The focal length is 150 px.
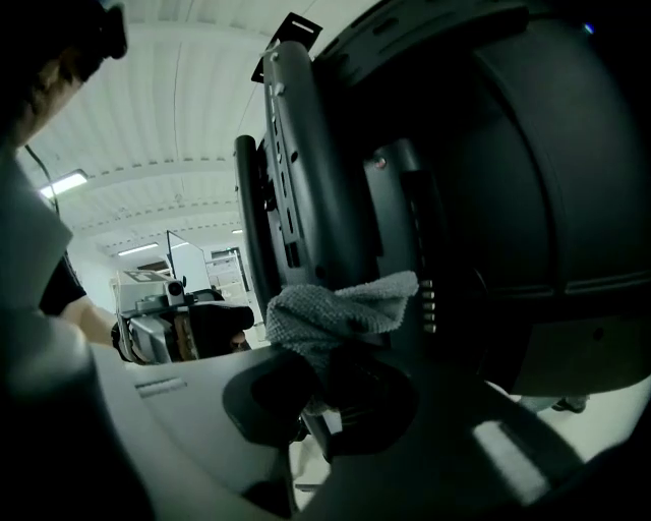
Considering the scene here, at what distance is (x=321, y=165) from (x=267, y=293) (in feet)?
0.737

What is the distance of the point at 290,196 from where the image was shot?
18.2 cm

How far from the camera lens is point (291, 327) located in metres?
0.083

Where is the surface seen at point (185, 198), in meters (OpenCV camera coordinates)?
(-2.745, -1.184, 2.304)

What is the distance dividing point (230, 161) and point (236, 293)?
3.774 m

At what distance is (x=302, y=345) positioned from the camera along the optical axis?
0.083 metres

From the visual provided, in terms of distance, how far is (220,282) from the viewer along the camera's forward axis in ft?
13.534

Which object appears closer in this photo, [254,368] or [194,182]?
[254,368]

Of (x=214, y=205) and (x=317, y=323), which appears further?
(x=214, y=205)

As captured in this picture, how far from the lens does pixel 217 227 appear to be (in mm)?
4229

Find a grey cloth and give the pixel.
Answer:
[342, 310]

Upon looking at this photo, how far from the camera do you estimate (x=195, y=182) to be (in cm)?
199.9

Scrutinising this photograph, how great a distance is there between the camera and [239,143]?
0.257 metres

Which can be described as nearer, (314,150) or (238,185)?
(314,150)

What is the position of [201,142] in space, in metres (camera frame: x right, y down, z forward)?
(-1.538, -1.456, 1.338)

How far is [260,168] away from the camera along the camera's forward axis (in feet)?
0.891

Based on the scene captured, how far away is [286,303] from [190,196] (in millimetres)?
3643

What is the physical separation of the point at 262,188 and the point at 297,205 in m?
0.149
